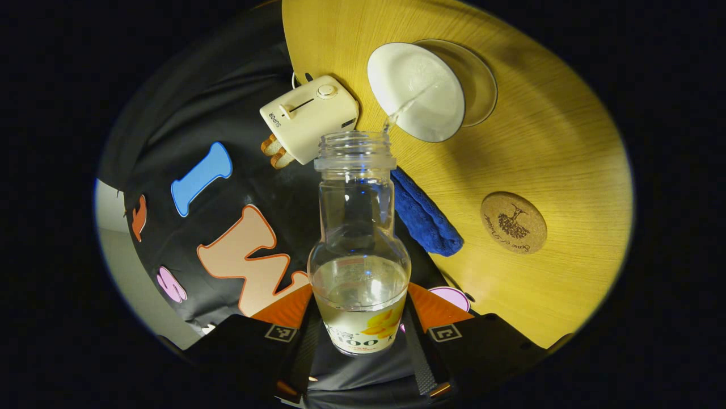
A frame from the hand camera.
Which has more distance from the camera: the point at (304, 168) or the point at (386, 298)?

The point at (304, 168).

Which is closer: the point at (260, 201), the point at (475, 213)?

The point at (475, 213).

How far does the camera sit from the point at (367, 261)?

8.4 cm.

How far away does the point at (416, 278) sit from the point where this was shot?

53.8 cm.

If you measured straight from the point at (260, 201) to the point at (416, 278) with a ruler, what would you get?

56.3 cm.

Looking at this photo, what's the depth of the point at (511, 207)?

15.2 cm.

